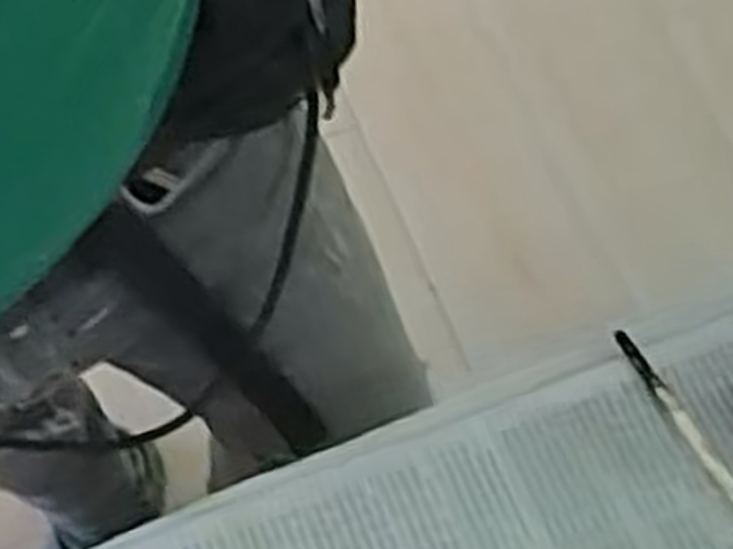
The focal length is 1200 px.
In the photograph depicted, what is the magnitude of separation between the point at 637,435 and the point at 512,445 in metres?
0.043

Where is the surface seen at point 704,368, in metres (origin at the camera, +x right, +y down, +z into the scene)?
(0.118, 0.033, 0.415)

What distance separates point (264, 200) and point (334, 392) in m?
0.162

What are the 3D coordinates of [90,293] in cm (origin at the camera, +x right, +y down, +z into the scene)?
(-11.8, 0.9, 52.3)

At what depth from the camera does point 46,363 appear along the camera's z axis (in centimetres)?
52.3

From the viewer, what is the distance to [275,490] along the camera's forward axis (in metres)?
0.398

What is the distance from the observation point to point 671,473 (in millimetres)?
397

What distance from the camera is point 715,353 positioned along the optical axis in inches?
16.53

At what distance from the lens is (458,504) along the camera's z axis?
395 millimetres

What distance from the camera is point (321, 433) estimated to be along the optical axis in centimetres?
69.9

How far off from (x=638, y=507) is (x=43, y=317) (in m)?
0.266

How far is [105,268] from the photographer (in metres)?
0.525

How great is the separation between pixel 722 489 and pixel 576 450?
0.163 ft

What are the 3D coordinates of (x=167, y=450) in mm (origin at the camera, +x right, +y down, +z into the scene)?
(-203, 182, 1223)

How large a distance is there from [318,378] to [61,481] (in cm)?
49.5

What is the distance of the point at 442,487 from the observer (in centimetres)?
39.8

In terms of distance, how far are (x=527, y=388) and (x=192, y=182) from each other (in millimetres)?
195

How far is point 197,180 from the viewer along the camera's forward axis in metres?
0.537
